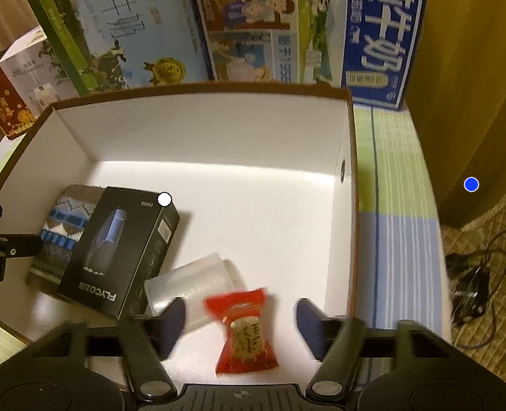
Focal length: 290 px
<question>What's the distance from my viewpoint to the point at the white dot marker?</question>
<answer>The camera is 27 cm from the point at the white dot marker.</answer>
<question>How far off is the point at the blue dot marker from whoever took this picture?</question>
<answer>About 62 cm from the camera.</answer>
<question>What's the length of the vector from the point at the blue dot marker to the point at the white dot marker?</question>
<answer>That's roughly 75 cm.</answer>
